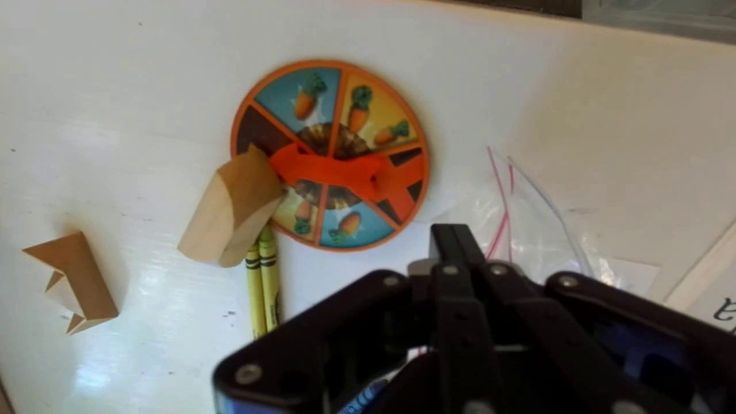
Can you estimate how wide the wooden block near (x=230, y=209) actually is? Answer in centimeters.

3.4 cm

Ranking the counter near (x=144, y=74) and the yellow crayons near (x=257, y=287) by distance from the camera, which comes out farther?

the yellow crayons

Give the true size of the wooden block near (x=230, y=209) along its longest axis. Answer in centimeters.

6.2 cm

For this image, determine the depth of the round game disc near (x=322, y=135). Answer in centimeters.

19.4 cm

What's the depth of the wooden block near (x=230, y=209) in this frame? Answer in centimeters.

18.9 cm

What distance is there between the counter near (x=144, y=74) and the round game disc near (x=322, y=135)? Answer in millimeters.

87 mm

